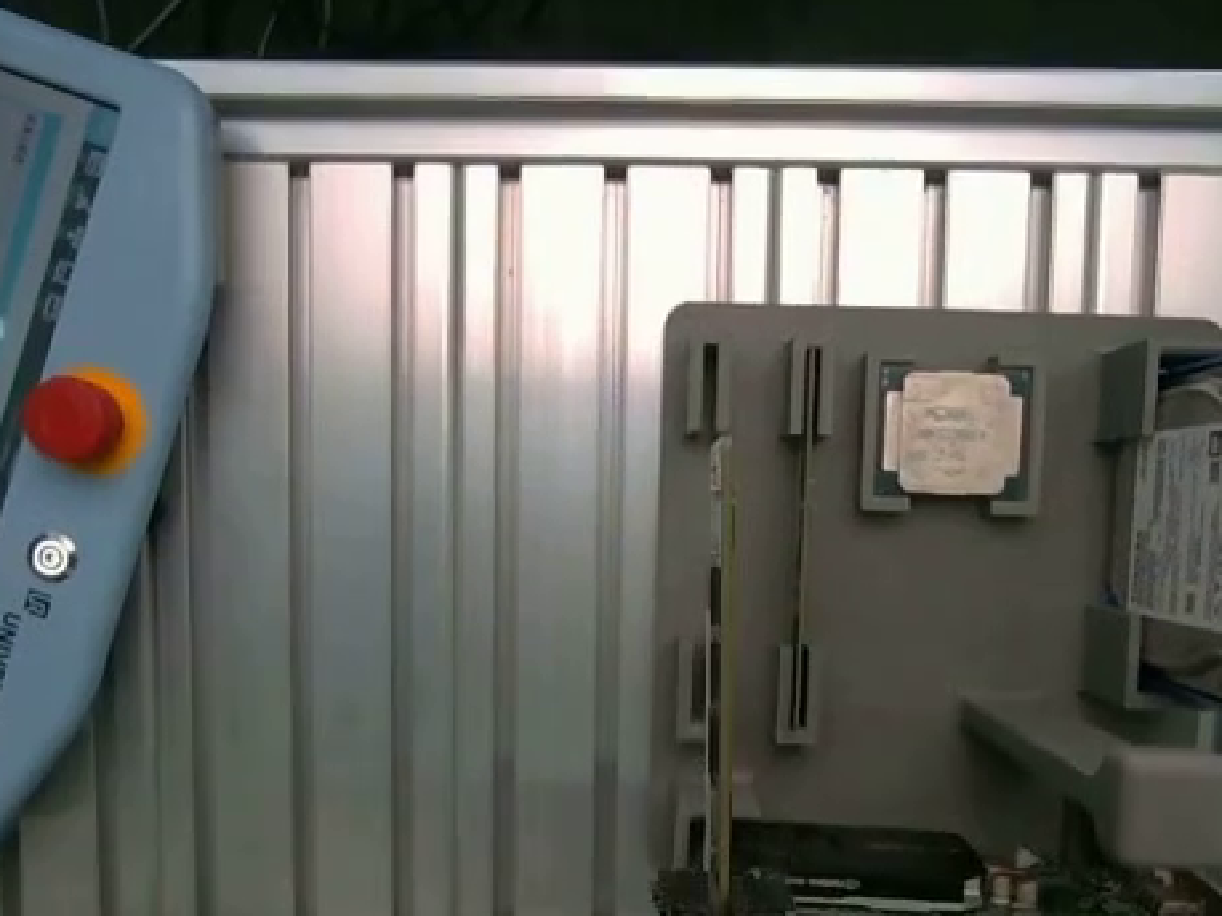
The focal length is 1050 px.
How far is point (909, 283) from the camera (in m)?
0.392
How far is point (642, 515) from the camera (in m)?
0.399
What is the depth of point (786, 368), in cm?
38.7
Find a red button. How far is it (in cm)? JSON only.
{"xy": [75, 422], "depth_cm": 34.3}
